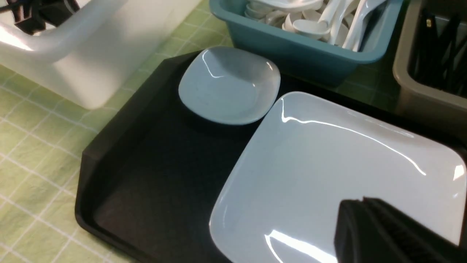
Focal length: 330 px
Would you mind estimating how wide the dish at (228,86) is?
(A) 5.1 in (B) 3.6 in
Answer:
(A) 5.1 in
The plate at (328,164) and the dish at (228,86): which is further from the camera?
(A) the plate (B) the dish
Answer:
(B) the dish
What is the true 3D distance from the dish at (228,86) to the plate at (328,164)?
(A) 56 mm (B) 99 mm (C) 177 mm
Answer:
(C) 177 mm
